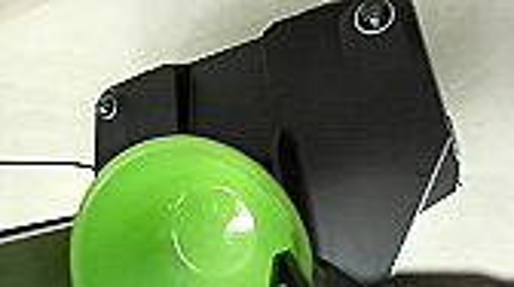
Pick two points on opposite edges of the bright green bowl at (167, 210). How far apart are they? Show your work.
Physical span ≈ 12.0 cm
Opposite edges: (81, 210), (292, 210)
Span in pixels = 292 - 81 = 211 px
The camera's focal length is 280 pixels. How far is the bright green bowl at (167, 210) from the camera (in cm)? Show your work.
Distance = focal length · physical span / span in pixels = 280 · 12.0 / 211 = 15.9 cm
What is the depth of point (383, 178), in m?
0.365
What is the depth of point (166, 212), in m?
0.173
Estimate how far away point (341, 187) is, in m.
0.381
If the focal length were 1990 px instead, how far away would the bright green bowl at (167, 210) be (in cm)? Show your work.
Distance = focal length · physical span / span in pixels = 1990 · 12.0 / 211 = 113.2 cm
